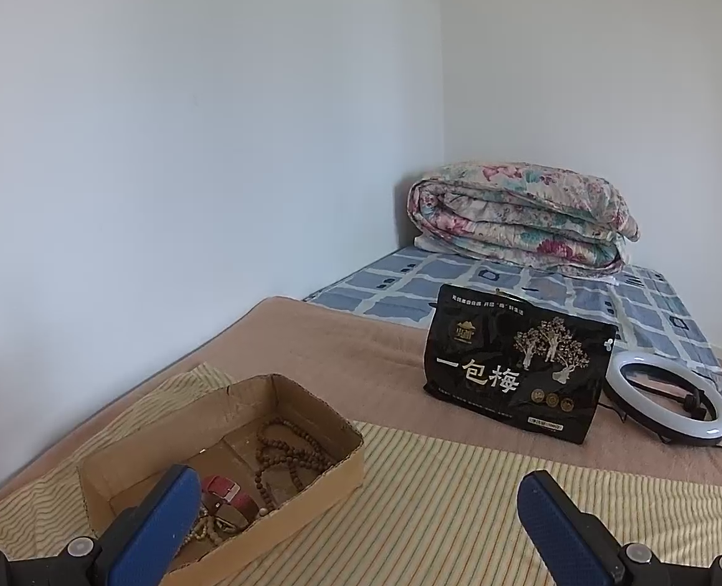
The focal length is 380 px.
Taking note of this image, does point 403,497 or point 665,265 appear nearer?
point 403,497

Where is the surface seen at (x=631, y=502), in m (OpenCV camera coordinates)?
(0.298, 0.211, 0.292)

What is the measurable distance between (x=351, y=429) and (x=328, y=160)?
71.8 cm

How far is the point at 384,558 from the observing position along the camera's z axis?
0.269 metres

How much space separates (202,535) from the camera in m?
0.276

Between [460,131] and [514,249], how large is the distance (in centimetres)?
70.0

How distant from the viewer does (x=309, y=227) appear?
0.885 metres

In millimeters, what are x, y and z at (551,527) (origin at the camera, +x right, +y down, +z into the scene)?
(49, 57, 75)

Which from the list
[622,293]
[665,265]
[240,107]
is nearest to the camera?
[240,107]

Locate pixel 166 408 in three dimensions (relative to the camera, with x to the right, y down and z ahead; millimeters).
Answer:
(-269, 150, 460)

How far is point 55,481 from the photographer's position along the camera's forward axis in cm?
31.8

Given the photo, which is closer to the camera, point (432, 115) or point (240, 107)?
point (240, 107)

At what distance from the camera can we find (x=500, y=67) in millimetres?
1353

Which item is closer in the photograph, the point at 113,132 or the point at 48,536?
the point at 48,536

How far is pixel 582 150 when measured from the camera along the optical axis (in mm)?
1316

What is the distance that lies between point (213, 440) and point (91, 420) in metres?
0.218

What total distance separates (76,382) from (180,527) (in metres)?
0.509

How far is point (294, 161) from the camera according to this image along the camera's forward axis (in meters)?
0.794

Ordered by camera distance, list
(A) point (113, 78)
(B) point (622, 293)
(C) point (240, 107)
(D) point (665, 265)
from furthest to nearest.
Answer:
(D) point (665, 265), (B) point (622, 293), (C) point (240, 107), (A) point (113, 78)

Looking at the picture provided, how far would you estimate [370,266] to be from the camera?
1.133 meters

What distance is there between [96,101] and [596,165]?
5.323 ft

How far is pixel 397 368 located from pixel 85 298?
1.565 feet

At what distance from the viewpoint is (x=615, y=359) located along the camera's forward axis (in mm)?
530
